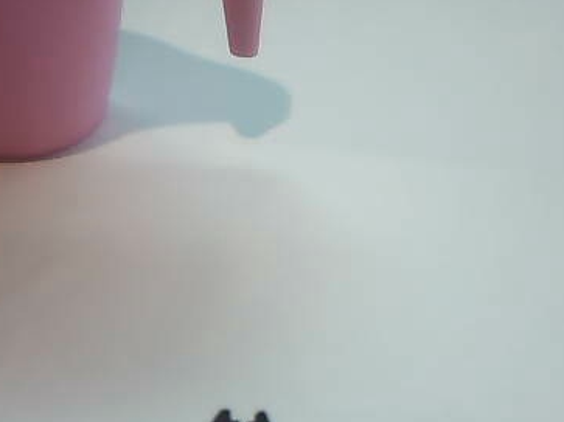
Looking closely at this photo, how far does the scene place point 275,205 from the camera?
1.026ft

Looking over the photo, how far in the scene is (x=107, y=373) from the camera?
249 millimetres

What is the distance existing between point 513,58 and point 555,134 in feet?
0.256

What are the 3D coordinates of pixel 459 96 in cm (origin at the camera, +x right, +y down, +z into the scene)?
(9.7, -6.2, 37.8)

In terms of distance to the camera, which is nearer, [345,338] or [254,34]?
[345,338]

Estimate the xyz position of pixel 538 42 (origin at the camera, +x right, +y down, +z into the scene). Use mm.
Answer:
(158, -104, 424)

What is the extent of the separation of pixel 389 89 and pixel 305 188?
99 mm

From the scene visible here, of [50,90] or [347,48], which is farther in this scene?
[347,48]

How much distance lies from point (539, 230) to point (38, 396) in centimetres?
20.6

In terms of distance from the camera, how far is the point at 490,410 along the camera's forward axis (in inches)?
9.27

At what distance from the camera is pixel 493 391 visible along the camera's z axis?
0.241m

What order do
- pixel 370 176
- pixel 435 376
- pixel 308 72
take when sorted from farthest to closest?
pixel 308 72
pixel 370 176
pixel 435 376

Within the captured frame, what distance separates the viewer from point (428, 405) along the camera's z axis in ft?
0.778

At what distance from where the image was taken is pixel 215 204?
0.314 m

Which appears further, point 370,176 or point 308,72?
point 308,72

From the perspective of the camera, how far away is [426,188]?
320 millimetres

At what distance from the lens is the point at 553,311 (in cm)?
26.6

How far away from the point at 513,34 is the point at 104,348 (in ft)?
1.036

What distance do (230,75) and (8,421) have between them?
0.224 metres

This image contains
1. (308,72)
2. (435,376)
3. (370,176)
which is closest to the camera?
(435,376)

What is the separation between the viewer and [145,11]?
1.502ft

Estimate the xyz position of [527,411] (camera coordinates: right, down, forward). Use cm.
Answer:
(8.1, 6.6, 23.5)

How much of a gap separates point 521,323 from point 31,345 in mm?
177
